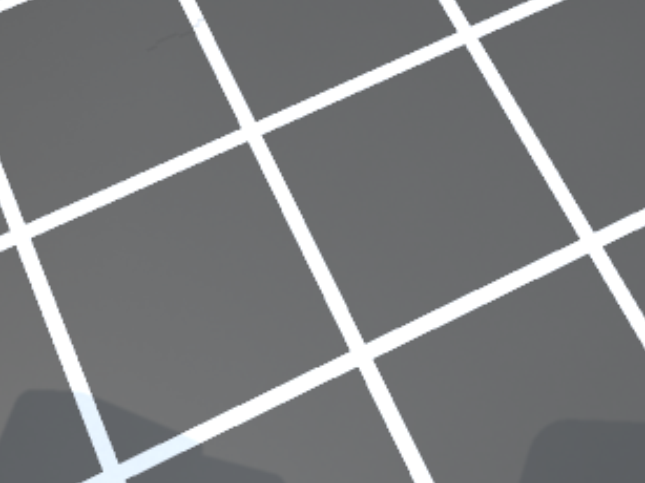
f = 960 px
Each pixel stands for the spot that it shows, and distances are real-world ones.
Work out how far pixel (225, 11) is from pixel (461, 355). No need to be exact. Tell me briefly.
Roughly 65 mm.

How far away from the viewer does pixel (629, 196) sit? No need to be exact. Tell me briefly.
142 mm, roughly.

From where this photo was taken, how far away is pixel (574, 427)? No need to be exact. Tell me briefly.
That's 134 mm.

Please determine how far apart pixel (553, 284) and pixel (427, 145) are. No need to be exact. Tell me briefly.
I'd say 27 mm.

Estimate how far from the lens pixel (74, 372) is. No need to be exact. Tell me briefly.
It's 136 mm away.

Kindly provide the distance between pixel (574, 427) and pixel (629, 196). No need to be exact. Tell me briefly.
About 35 mm apart.

